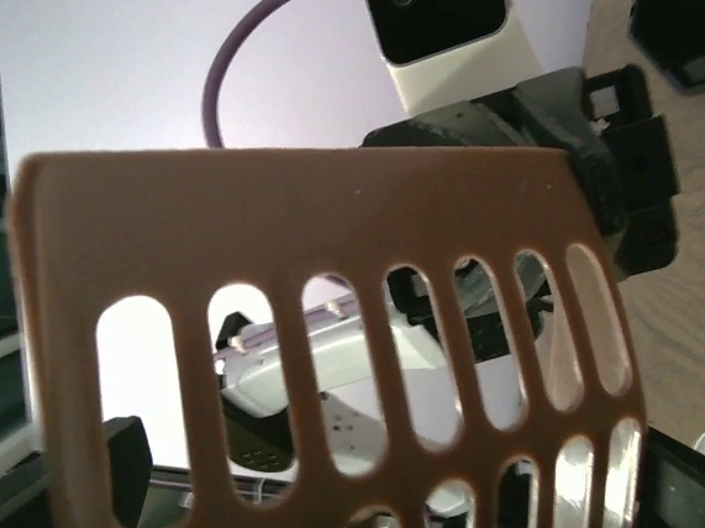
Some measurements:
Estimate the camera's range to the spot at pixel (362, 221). approx. 6.8 centimeters
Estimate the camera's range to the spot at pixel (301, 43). approx. 76.6 centimeters
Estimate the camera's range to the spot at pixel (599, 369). approx. 7.8 centimeters
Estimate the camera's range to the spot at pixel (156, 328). approx. 90.5 centimeters
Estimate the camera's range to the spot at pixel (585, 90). approx. 12.7 centimeters
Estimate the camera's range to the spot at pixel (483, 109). approx. 12.7 centimeters
